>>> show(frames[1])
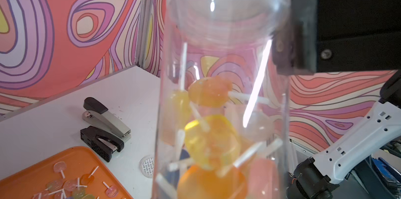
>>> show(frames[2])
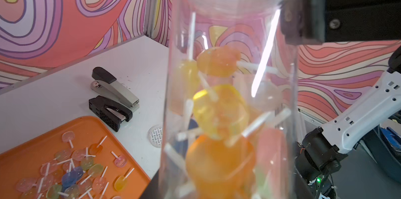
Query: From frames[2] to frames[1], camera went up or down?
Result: Up.
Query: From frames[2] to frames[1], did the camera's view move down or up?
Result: Up.
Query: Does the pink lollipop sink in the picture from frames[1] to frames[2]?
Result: No.
